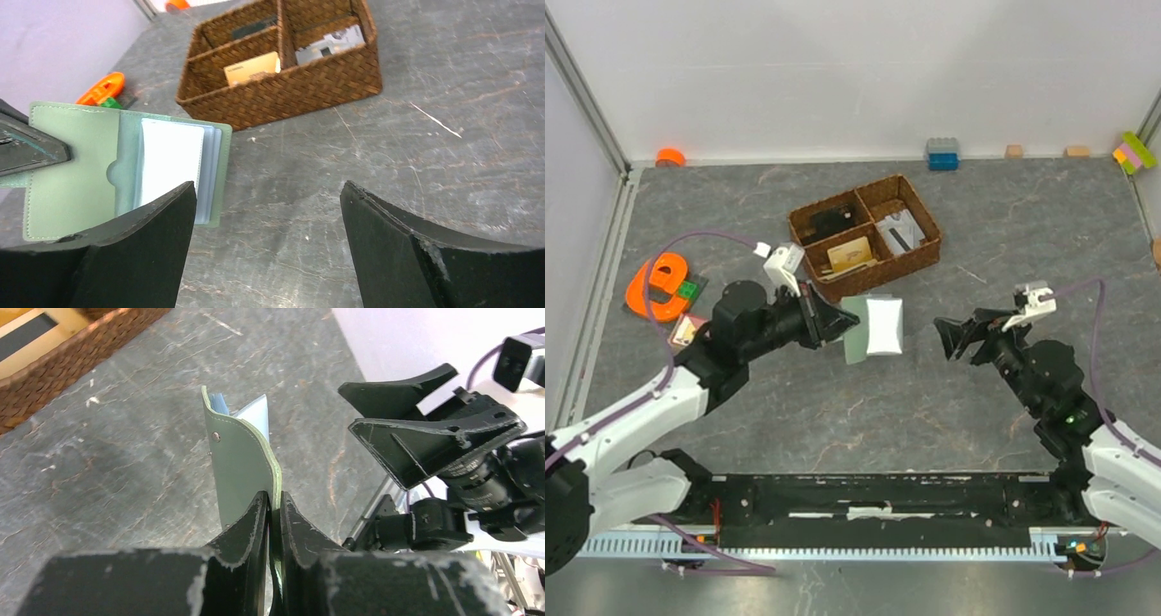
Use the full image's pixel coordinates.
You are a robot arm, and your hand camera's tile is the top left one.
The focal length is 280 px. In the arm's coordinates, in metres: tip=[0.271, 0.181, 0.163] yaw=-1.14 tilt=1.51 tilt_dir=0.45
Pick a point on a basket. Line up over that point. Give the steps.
Basket: at (252, 67)
Spot straight below the gripper: (328, 259)
Error right in the picture ≈ -0.070 m
Error up in the picture ≈ 0.272 m
Picture right, in the arm's axes = (cos(yaw), sin(yaw)) = (cos(-1.14), sin(-1.14)) = (0.418, -0.909)
Picture up, in the arm's axes = (-sin(yaw), cos(yaw)) = (0.909, 0.418)
Move = error right * picture right + error up * picture up = -0.070 * (0.418, -0.909) + 0.272 * (0.909, 0.418) = (0.218, 0.177) m
New position = tip + move = (0.271, 0.181) + (0.218, 0.177) = (0.489, 0.358) m
Distance to move = sqrt(0.218^2 + 0.177^2) = 0.281 m
Lined up before the move (within 0.02 m)? 0.281 >= 0.02, so no
